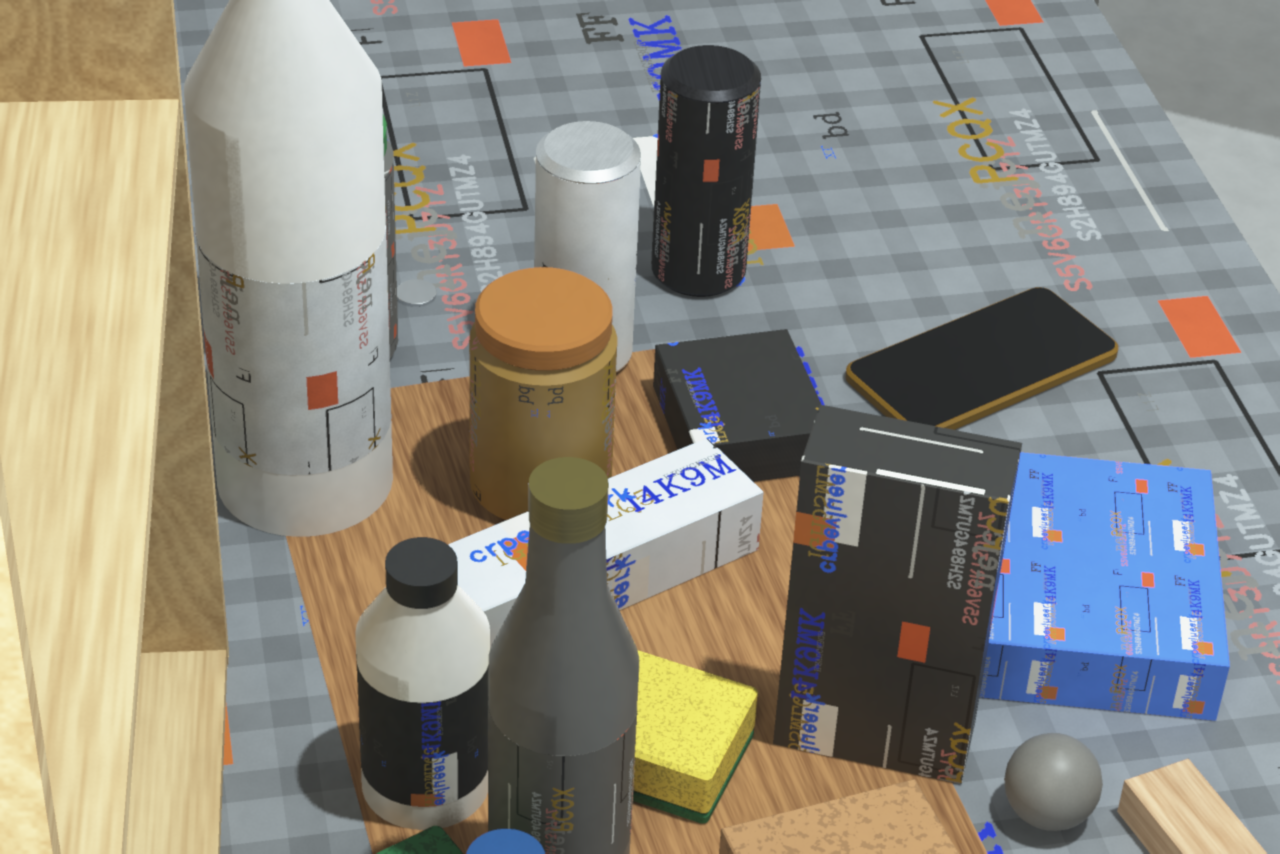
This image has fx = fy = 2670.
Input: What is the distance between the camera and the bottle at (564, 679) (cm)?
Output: about 103.0cm
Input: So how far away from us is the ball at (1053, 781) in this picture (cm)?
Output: about 115.6cm
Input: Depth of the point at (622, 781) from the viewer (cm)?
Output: about 107.9cm
